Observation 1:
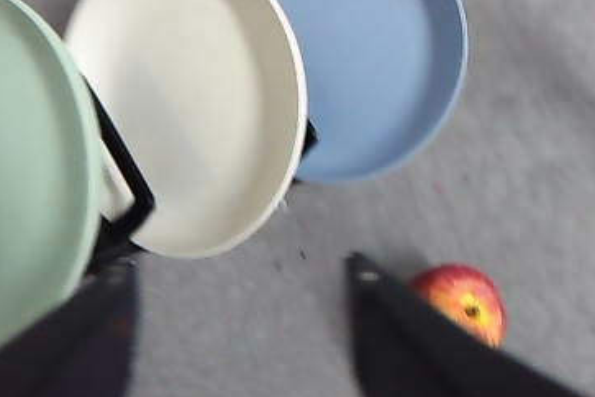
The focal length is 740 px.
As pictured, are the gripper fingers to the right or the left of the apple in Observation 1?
left
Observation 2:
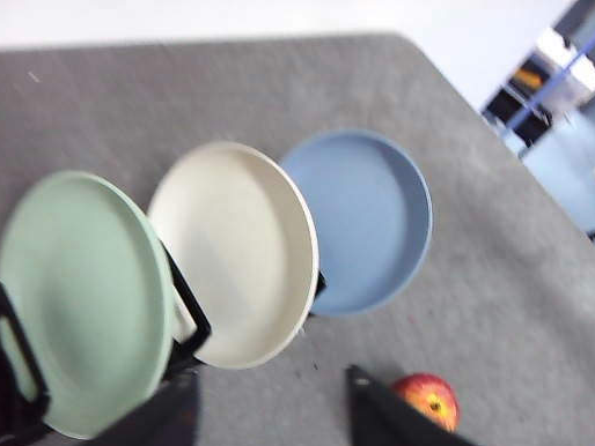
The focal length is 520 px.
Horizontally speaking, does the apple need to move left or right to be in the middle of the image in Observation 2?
left
